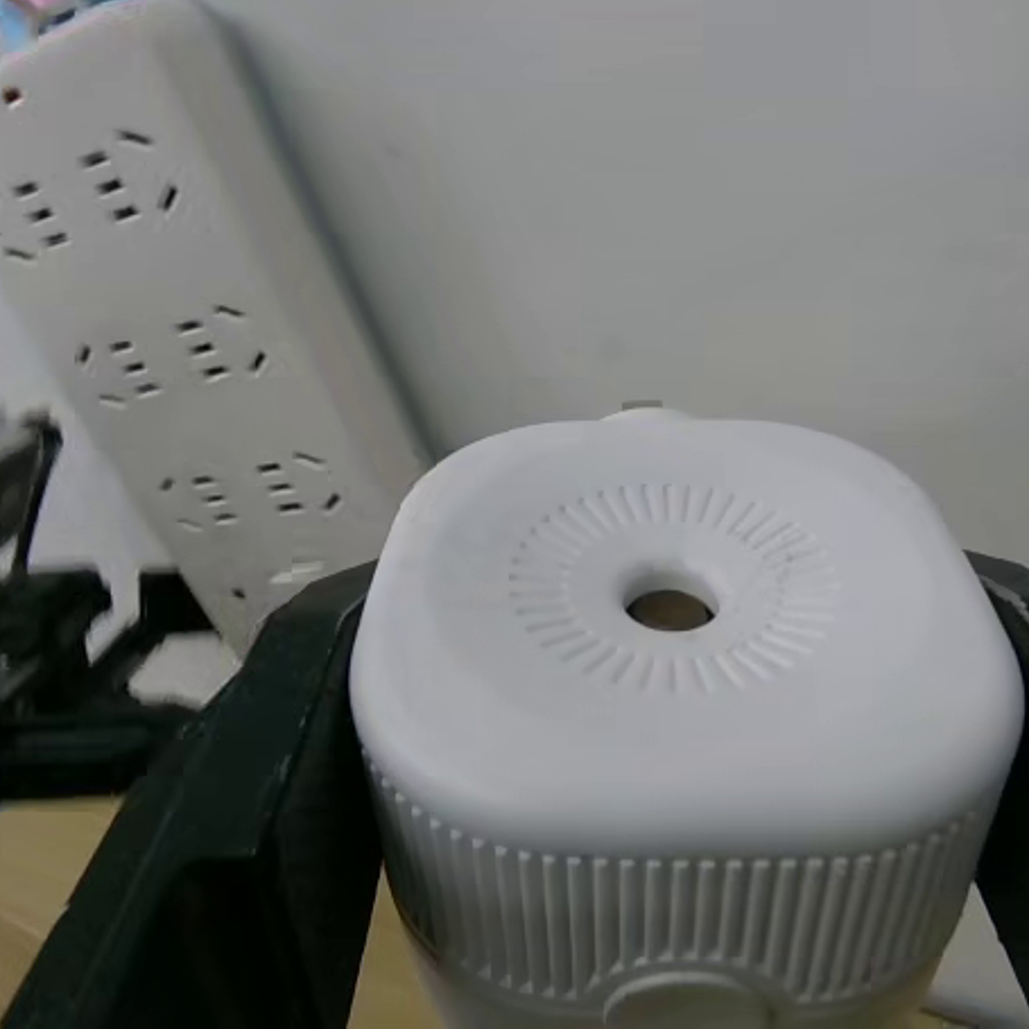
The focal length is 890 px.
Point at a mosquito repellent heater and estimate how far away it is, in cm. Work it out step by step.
Position in the image: (672, 668)
Opposite edges: (353, 719), (1023, 719)
Span in pixels = 1023 - 353 = 670 px
Physical span ≈ 5.1 cm
Depth = focal length × physical span / span in pixels = 890 × 5.1 / 670 = 6.8 cm
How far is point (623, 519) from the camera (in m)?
0.086
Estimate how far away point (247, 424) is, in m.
0.271
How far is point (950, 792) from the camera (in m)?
0.062
